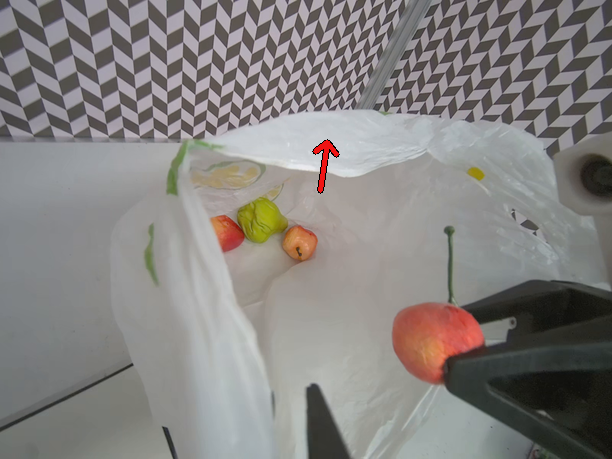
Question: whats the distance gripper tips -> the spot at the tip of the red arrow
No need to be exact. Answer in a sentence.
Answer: I estimate 11 cm.

